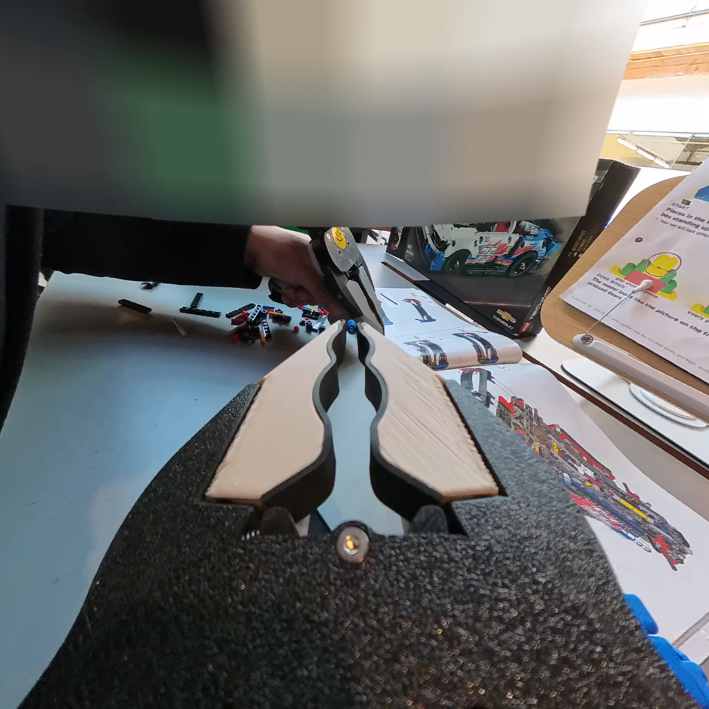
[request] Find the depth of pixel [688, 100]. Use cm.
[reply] Close to 473.3 cm.
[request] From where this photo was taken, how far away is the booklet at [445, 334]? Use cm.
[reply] It's about 43.1 cm away.
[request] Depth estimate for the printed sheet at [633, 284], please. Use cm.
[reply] 35.5 cm or so.
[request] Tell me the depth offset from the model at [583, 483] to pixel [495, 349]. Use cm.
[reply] Close to 11.3 cm.
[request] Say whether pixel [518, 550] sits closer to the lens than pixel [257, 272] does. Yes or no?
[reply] Yes
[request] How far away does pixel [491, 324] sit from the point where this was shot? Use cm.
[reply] Pixel [491, 324] sits about 54.7 cm away.
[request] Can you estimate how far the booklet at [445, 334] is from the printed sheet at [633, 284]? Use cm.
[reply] They're about 22.2 cm apart.
